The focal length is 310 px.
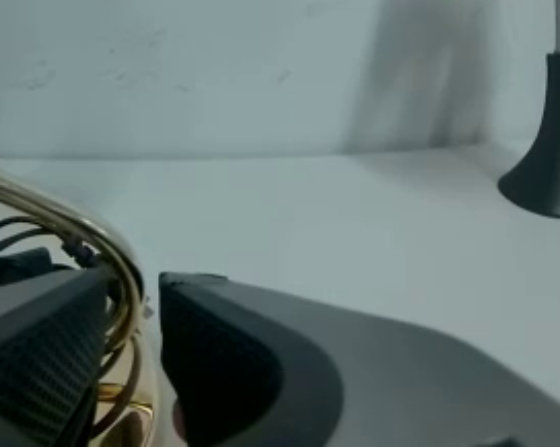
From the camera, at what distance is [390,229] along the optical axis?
0.281 metres

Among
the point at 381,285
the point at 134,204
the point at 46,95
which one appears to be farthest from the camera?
the point at 46,95

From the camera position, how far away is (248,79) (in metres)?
0.361

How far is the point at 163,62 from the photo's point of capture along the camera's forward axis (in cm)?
33.2

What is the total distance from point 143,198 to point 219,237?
100mm

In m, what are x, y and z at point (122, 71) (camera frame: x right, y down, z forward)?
(-0.190, -0.191, 0.328)

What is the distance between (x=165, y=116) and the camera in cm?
36.9

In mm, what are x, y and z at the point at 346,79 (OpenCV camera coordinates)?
(92, -168, 380)

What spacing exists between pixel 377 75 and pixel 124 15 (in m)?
0.330

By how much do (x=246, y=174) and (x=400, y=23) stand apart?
264 mm

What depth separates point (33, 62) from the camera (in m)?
0.296

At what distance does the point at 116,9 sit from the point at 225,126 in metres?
0.212

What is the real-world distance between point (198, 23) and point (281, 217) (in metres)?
0.244

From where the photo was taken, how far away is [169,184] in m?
0.327

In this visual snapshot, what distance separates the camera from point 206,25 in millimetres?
318

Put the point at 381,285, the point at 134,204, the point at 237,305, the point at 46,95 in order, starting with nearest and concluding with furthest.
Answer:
the point at 237,305 < the point at 381,285 < the point at 134,204 < the point at 46,95

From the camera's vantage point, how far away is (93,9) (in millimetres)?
277

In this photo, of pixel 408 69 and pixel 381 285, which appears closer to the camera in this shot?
pixel 381 285

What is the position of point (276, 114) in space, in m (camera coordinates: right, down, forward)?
(0.002, -0.133, 0.390)

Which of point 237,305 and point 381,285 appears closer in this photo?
point 237,305

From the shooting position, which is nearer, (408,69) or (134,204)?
(134,204)

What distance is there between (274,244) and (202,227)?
0.201 feet

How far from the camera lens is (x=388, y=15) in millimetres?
347
